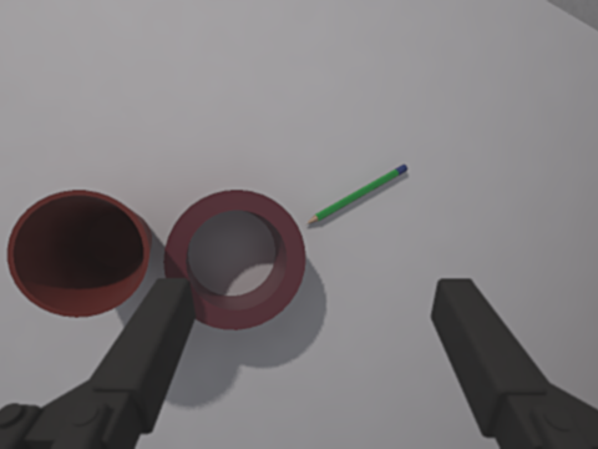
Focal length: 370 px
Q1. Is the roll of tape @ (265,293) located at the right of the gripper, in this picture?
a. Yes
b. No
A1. b.

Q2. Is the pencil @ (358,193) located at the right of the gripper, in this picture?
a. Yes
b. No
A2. a.

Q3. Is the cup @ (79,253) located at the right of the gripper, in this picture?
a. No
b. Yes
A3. a.

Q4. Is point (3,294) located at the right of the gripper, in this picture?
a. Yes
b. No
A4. b.

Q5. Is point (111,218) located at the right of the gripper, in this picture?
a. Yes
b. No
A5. b.

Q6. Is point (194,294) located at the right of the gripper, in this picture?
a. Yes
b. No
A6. b.

